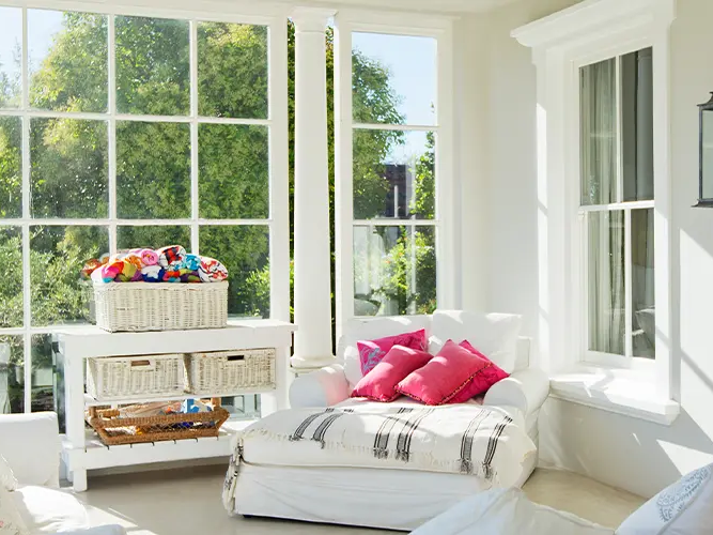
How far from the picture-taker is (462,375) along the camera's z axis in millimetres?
4403

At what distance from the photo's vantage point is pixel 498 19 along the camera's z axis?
5387 millimetres

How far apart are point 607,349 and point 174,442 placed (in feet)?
7.11

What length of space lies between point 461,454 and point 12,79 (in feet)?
9.38

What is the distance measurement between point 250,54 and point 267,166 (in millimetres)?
610

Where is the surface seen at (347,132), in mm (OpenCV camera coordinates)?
(-47, -747, 5359)

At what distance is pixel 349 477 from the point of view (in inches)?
151

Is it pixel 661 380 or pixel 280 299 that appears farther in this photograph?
pixel 280 299

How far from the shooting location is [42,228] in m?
4.82

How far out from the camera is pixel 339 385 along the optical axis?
4543mm

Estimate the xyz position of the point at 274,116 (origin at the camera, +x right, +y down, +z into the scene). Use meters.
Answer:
(-0.45, -0.82, 5.26)

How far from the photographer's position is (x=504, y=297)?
540 cm

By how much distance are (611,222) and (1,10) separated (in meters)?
3.15

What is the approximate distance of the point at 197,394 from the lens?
15.4 feet

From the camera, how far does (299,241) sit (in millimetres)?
5273

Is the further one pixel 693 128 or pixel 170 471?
pixel 170 471

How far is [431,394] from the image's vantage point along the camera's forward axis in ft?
14.1

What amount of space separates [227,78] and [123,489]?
2185 millimetres

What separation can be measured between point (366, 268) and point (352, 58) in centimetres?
117

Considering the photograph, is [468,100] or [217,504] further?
[468,100]

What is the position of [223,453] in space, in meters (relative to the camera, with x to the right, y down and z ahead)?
(-0.65, 0.91, 4.74)
